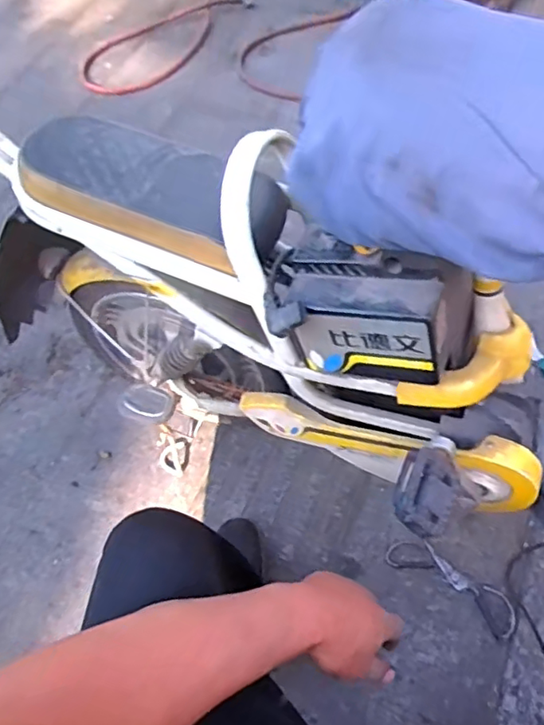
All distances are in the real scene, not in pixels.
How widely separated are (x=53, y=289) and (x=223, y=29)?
153.4 cm

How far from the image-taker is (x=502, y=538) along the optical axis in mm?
1033

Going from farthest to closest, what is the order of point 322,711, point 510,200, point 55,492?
point 55,492
point 322,711
point 510,200

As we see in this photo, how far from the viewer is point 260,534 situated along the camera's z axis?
3.380ft

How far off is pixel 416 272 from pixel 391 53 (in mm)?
197

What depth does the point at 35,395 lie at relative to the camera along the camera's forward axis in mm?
1249

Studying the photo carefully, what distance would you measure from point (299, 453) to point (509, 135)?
815 mm

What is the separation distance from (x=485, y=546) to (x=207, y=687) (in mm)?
765

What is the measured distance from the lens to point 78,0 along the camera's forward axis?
2.358m

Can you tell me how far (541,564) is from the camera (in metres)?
0.997

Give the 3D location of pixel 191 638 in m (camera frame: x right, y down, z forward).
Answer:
(-0.063, 0.215, 0.423)

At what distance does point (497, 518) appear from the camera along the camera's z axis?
3.412 ft

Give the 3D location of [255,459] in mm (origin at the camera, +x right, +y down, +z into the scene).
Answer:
(-34, 198, 1128)

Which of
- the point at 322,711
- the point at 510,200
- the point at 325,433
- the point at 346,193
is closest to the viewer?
the point at 510,200

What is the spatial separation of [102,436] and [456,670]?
0.800 meters

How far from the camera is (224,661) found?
0.421m

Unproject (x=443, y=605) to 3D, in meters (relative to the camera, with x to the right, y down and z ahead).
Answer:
(0.302, 0.430, 0.965)

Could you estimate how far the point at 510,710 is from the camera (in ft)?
2.875

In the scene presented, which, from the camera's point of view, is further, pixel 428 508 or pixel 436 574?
pixel 436 574

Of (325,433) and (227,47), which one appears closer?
(325,433)

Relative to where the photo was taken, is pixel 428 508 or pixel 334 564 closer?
pixel 428 508

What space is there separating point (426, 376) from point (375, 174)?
10.35 inches

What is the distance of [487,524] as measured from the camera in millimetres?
1032
